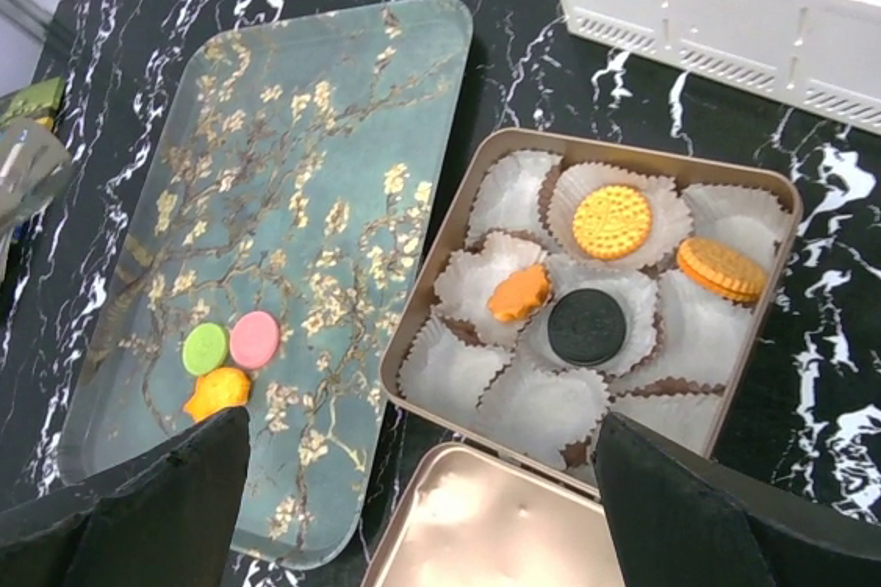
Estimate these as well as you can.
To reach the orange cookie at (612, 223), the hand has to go right.
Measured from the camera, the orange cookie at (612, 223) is 374 millimeters away.
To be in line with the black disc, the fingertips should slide 102 millimeters to the right.
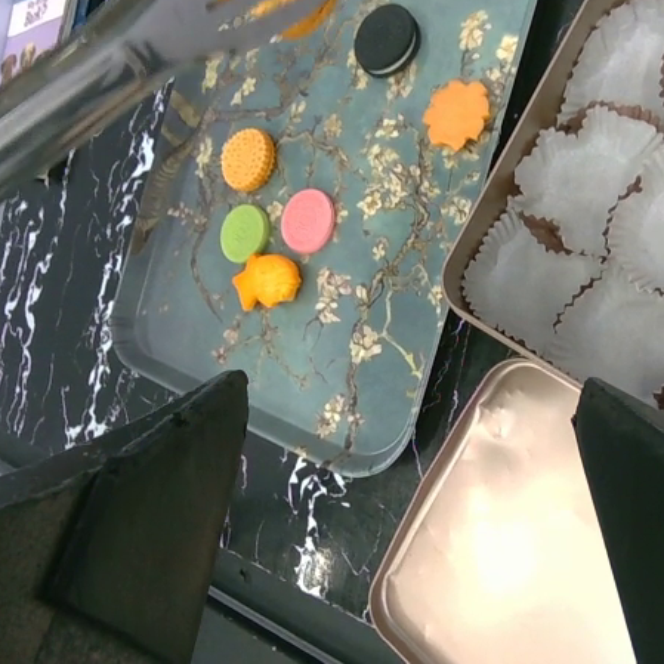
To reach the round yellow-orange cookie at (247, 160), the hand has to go left.
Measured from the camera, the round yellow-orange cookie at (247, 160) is 428 millimeters away.
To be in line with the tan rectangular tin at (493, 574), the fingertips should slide 46 millimeters to the right.
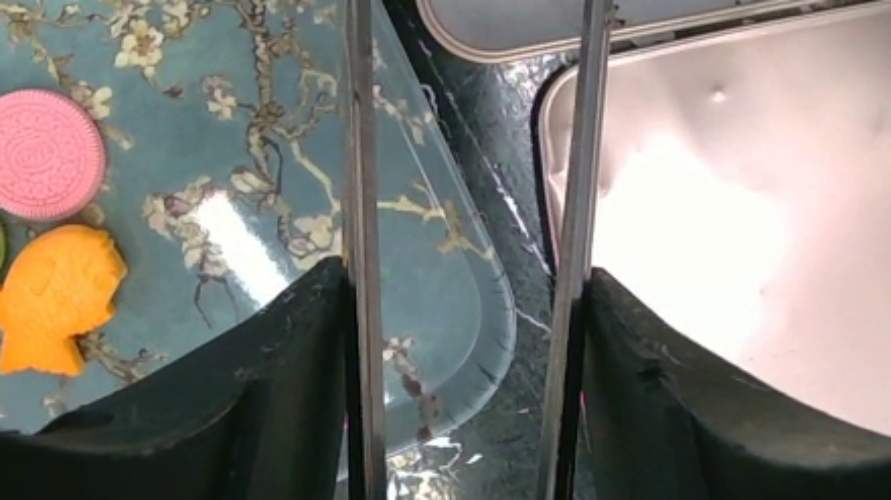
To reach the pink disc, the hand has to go left.
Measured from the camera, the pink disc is 267 millimeters away.
